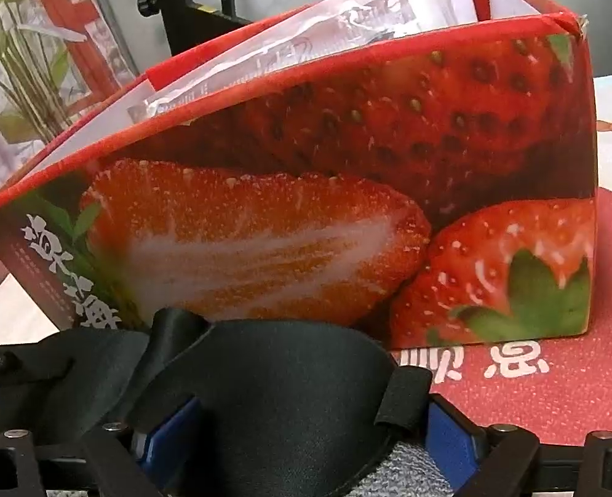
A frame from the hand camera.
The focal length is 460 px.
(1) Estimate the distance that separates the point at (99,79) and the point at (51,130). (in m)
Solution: 0.140 m
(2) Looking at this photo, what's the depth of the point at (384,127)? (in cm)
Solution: 13.2 cm
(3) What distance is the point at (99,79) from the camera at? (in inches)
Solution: 26.5 in
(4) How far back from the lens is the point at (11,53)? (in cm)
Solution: 51.8 cm
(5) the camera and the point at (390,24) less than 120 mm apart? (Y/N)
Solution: N
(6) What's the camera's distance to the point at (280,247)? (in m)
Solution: 0.173 m
